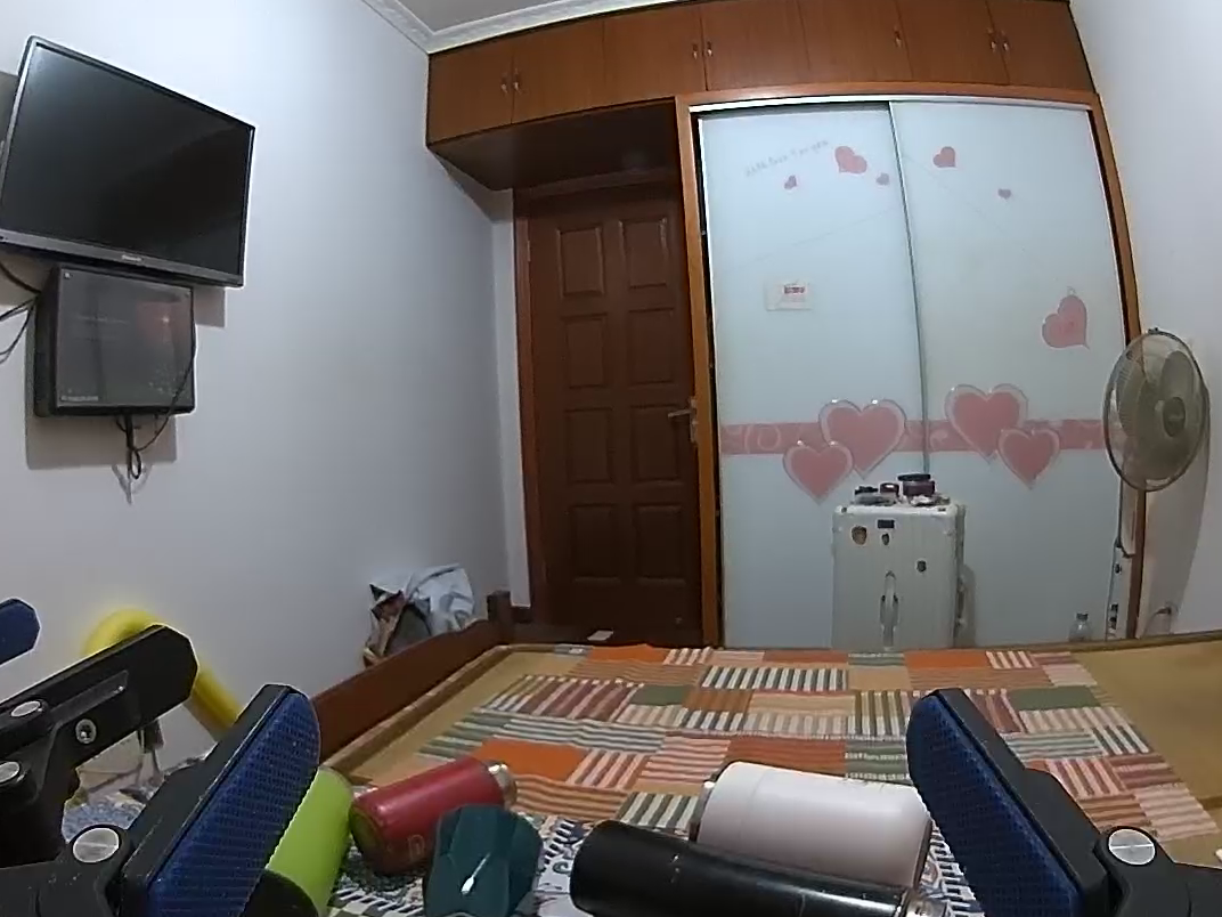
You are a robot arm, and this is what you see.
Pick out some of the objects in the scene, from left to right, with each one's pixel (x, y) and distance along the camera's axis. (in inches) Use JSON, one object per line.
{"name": "red bottle", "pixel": [393, 825], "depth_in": 16.9}
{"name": "brown wooden door", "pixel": [470, 87], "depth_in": 95.1}
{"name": "brown wooden door", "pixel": [559, 69], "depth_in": 90.8}
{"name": "brown wooden door", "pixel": [610, 460], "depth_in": 121.0}
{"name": "brown wooden door", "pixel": [656, 53], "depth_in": 86.6}
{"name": "white cylindrical bottle", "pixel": [830, 825], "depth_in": 14.0}
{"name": "electric fan", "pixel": [1155, 411], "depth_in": 56.1}

